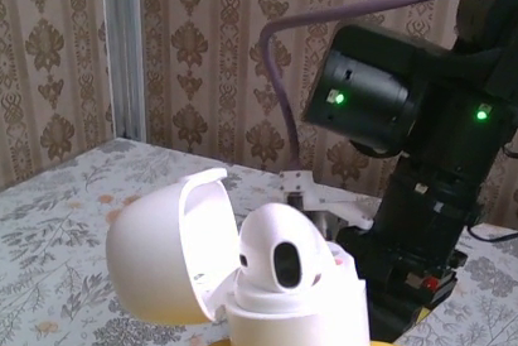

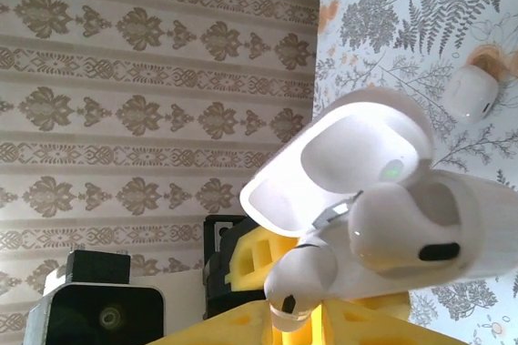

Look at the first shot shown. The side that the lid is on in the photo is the left.
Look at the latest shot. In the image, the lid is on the right.
